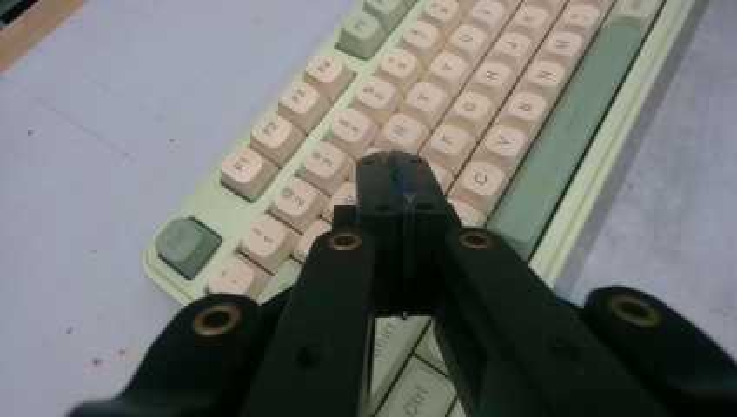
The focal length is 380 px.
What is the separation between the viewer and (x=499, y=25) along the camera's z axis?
0.569 ft

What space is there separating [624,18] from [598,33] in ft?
0.038

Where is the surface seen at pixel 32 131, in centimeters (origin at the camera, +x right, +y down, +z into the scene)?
(-21.6, -5.0, 24.0)

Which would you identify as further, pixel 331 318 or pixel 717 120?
pixel 717 120

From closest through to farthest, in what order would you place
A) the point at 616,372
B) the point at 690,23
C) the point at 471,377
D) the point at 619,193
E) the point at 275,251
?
the point at 616,372
the point at 471,377
the point at 275,251
the point at 619,193
the point at 690,23

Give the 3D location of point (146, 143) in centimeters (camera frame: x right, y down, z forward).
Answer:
(-13.0, -3.8, 21.9)

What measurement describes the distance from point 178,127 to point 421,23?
149 millimetres

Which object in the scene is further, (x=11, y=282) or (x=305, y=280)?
(x=11, y=282)

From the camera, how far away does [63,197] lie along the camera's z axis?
0.212 meters

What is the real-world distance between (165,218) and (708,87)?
0.884 feet

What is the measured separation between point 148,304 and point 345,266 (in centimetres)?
14.6

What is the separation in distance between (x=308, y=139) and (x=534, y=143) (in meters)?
0.093

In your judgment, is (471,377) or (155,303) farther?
(155,303)

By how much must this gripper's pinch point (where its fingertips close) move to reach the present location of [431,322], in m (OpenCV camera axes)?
(0.017, 0.043, 0.020)

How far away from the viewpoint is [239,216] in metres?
0.153

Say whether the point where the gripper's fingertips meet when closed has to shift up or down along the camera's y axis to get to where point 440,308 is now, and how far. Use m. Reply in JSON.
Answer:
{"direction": "down", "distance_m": 0.027}

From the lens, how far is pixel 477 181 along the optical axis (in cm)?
14.0

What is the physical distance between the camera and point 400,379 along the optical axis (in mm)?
119

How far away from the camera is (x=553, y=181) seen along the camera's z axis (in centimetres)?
13.7

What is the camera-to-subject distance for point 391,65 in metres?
0.165

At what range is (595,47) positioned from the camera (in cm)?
16.1

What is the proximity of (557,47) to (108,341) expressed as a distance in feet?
0.778

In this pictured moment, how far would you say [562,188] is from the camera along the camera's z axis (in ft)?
0.456

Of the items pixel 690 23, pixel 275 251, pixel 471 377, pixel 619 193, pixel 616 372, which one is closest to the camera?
pixel 616 372

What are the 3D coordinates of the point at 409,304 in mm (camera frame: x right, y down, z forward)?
(10, 23, 89)

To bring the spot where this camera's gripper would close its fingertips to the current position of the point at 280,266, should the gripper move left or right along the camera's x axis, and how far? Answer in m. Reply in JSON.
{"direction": "left", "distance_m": 0.037}

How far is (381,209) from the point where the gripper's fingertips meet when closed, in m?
0.020
